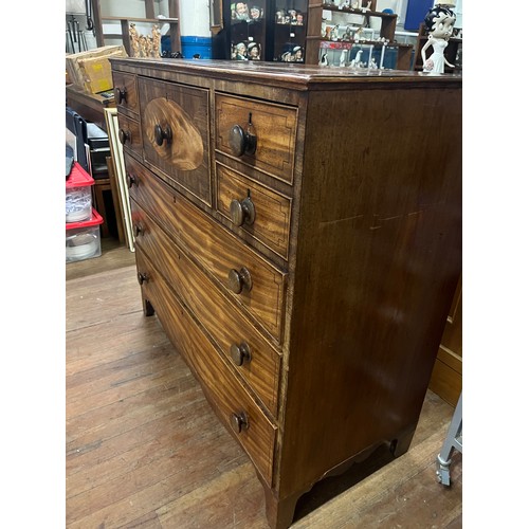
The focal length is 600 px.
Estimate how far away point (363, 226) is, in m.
1.611
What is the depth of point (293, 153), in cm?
149.1
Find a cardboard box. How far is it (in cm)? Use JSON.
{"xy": [89, 54], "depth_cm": 374.3}
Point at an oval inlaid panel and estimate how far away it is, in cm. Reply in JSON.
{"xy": [180, 131], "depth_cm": 183.8}
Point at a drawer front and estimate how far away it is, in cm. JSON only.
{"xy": [211, 371], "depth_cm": 205.0}
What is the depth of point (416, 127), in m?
1.575
